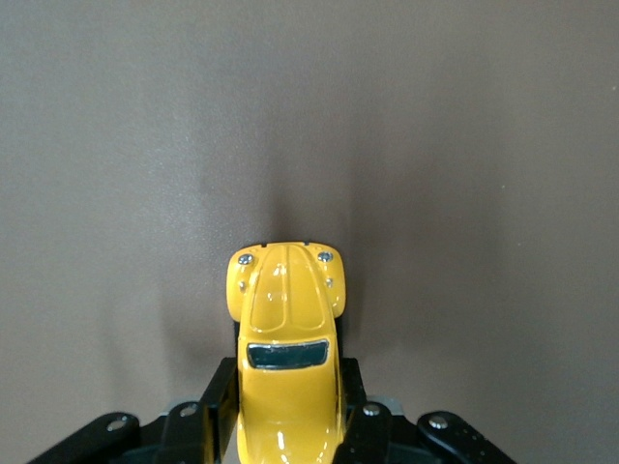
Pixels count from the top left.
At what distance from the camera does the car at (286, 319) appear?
13.3 cm.
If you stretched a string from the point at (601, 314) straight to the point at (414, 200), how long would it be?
10.1 cm.
